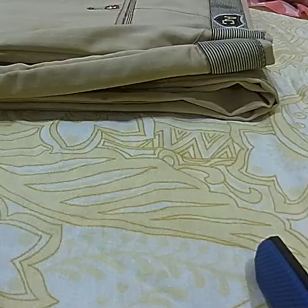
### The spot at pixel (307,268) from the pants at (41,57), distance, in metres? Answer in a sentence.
Going straight from the spot at pixel (307,268) to the pants at (41,57) covers 0.16 m.

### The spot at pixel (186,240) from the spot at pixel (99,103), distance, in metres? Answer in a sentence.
Going straight from the spot at pixel (186,240) to the spot at pixel (99,103) covers 0.09 m.

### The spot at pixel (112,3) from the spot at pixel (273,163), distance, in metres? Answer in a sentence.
Going straight from the spot at pixel (112,3) to the spot at pixel (273,163) covers 0.19 m.

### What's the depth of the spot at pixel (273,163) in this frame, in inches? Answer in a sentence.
The camera sees the spot at pixel (273,163) at a depth of 6 in.

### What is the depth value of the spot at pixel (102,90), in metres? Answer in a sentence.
From where the picture was taken, the spot at pixel (102,90) is about 0.18 m away.

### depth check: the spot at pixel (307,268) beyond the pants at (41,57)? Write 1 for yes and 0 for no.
0

